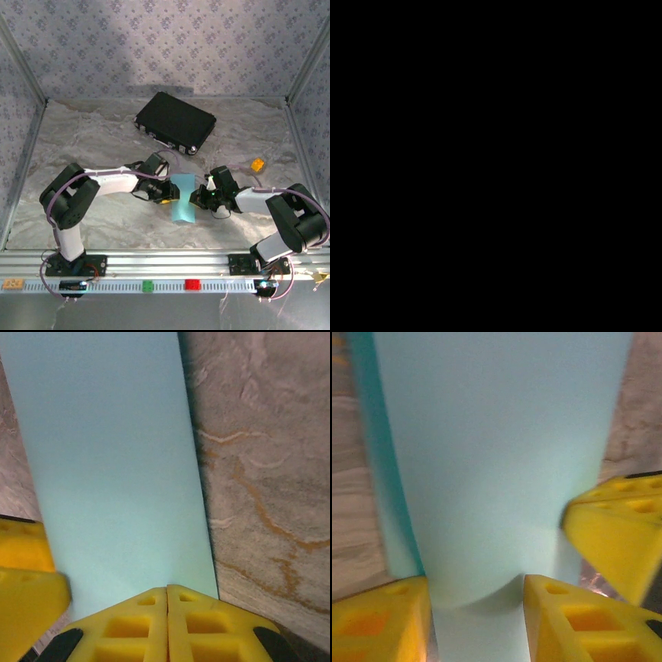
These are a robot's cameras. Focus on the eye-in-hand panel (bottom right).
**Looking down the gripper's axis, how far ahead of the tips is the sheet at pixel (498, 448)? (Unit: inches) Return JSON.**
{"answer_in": 0.7}

